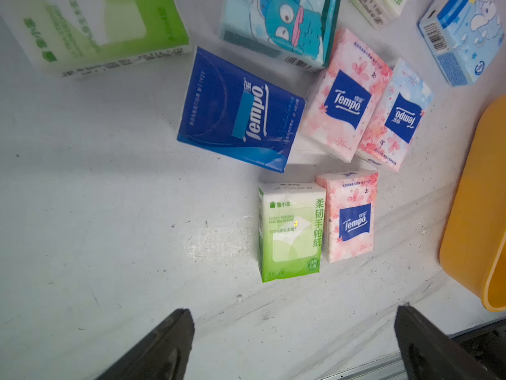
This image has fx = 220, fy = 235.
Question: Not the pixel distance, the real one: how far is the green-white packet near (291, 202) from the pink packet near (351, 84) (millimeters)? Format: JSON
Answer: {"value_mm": 89}

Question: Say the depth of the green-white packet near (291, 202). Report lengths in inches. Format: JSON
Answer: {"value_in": 6.4}

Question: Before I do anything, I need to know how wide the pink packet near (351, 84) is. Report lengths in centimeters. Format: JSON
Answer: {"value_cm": 4.8}

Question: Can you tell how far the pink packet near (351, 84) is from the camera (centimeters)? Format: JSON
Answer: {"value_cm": 15.1}

